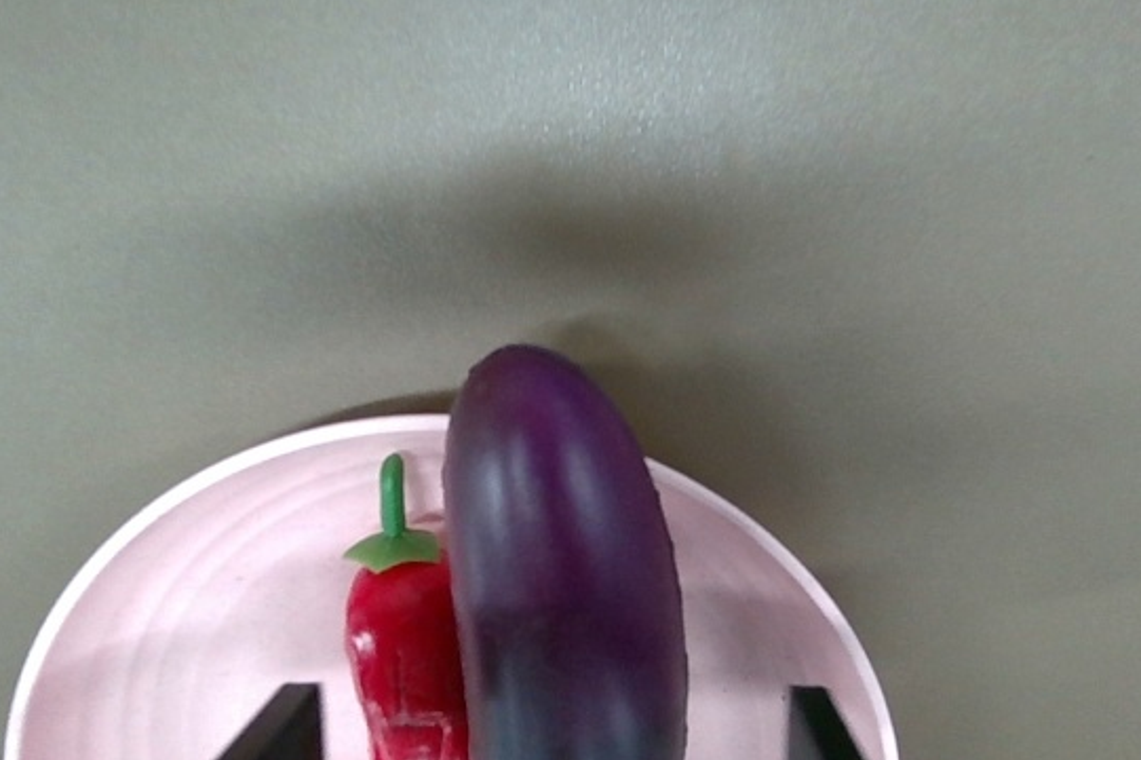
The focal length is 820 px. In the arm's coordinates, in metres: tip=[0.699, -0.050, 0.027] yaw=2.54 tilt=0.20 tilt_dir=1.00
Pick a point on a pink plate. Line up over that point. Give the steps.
Pink plate: pixel (182, 621)
Spot straight below the gripper: (558, 707)
Offset right in the image ≈ -0.085 m
Offset up in the image ≈ 0.009 m
Image right, in the arm's axes = (cos(yaw), sin(yaw)) = (cos(2.54), sin(2.54)) = (-0.824, 0.566)
Image up, in the arm's axes = (-sin(yaw), cos(yaw)) = (-0.566, -0.824)
Move = offset right × image right + offset up × image up = -0.085 × (-0.824, 0.566) + 0.009 × (-0.566, -0.824) = (0.065, -0.056) m
New position = tip + move = (0.699, -0.050) + (0.065, -0.056) = (0.764, -0.106) m
Distance to move = √(0.065² + (-0.056)²) = 0.086 m
Lined up before moving (within 0.02 m)? 0.086 ≥ 0.02, so no
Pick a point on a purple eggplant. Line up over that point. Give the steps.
Purple eggplant: pixel (562, 621)
Spot straight below the gripper: (558, 707)
Offset right in the image ≈ 0.004 m
Offset up in the image ≈ 0.042 m
Image right, in the arm's axes = (cos(yaw), sin(yaw)) = (cos(2.54), sin(2.54)) = (-0.824, 0.566)
Image up, in the arm's axes = (-sin(yaw), cos(yaw)) = (-0.566, -0.824)
Move = offset right × image right + offset up × image up = 0.004 × (-0.824, 0.566) + 0.042 × (-0.566, -0.824) = (-0.027, -0.032) m
New position = tip + move = (0.699, -0.050) + (-0.027, -0.032) = (0.672, -0.082) m
Distance to move = √((-0.027)² + (-0.032)²) = 0.042 m
Lined up before moving (within 0.02 m)? 0.042 ≥ 0.02, so no
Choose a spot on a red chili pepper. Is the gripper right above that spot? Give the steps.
Red chili pepper: pixel (410, 706)
Spot straight below the gripper: (558, 707)
Offset right in the image ≈ -0.028 m
Offset up in the image ≈ 0.005 m
Image right, in the arm's axes = (cos(yaw), sin(yaw)) = (cos(2.54), sin(2.54)) = (-0.824, 0.566)
Image up, in the arm's axes = (-sin(yaw), cos(yaw)) = (-0.566, -0.824)
Move = offset right × image right + offset up × image up = -0.028 × (-0.824, 0.566) + 0.005 × (-0.566, -0.824) = (0.020, -0.020) m
New position = tip + move = (0.699, -0.050) + (0.020, -0.020) = (0.719, -0.070) m
Distance to move = √(0.020² + (-0.020)²) = 0.028 m
Lined up (within 0.02 m)? 0.028 ≥ 0.02, so no
